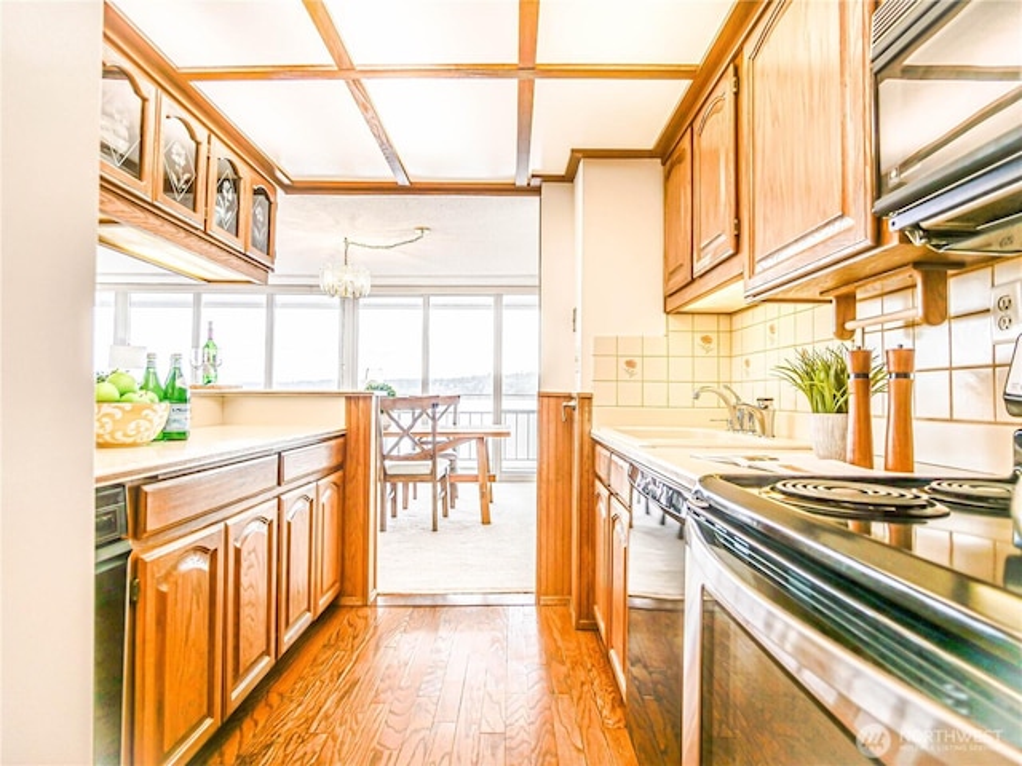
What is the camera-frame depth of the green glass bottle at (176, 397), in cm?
182.0
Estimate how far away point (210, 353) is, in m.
2.773
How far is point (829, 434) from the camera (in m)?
1.425
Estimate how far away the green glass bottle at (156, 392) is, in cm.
186.3
